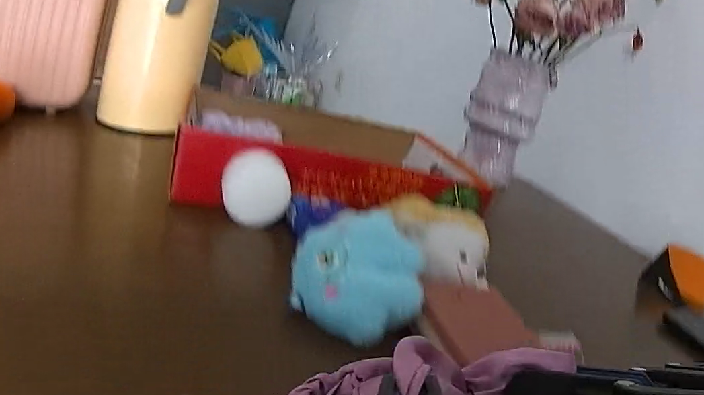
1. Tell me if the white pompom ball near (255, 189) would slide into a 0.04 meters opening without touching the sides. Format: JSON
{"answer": false}
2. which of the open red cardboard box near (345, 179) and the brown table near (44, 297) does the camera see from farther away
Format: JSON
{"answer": "open red cardboard box"}
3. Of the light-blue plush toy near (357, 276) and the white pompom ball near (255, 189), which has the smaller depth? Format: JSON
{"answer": "light-blue plush toy"}
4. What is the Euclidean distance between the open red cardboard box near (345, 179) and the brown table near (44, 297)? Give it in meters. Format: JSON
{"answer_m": 0.297}
